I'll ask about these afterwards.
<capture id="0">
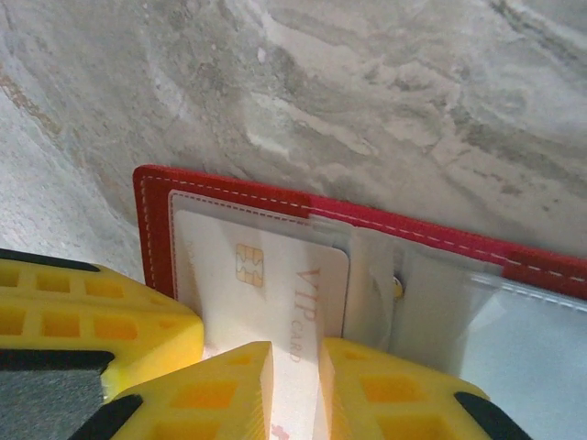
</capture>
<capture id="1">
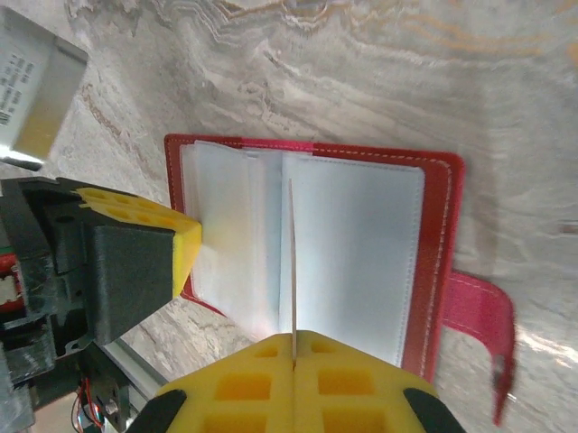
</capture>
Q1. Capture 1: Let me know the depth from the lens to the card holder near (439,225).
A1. 11.8 centimeters.

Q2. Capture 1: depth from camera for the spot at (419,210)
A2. 12.0 centimeters.

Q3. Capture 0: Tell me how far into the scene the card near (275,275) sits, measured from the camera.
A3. 9.3 centimeters.

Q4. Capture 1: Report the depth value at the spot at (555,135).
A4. 9.9 centimeters.

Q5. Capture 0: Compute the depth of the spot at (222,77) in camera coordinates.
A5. 9.1 centimeters.

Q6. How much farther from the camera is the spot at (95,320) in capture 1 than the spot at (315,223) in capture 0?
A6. 6.7 centimeters.

